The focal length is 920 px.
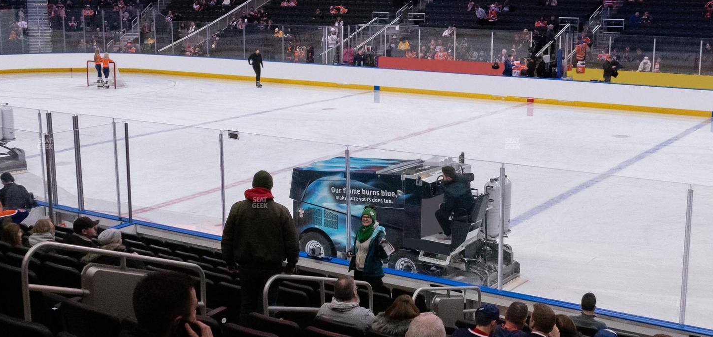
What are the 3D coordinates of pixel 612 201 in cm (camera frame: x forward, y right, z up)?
(955, 268, -35)

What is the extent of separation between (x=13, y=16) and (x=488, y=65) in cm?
1822

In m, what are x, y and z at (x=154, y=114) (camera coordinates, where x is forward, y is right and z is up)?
(23.78, -5.20, 1.40)

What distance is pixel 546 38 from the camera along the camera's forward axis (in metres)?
28.5

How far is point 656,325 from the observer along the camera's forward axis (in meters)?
8.79

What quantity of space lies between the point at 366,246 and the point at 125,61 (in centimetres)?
2876

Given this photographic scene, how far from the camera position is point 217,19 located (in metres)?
38.4

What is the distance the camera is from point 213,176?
38.8 feet

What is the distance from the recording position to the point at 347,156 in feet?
33.6

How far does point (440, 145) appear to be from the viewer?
63.6 ft

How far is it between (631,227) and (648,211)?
30 centimetres

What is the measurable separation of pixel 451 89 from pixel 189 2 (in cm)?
1764

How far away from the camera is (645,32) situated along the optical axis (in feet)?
98.3

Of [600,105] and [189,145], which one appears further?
[600,105]

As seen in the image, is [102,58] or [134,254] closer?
[134,254]

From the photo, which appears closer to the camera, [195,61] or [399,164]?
[399,164]

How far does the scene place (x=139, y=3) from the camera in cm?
4239

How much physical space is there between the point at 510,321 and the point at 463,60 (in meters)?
23.3

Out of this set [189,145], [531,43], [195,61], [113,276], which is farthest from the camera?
[195,61]

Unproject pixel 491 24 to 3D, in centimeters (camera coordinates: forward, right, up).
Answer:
(3314, 490, 525)

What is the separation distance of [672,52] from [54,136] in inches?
735

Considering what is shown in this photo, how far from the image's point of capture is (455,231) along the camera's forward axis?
978cm

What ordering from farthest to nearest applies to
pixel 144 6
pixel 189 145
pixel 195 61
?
1. pixel 144 6
2. pixel 195 61
3. pixel 189 145
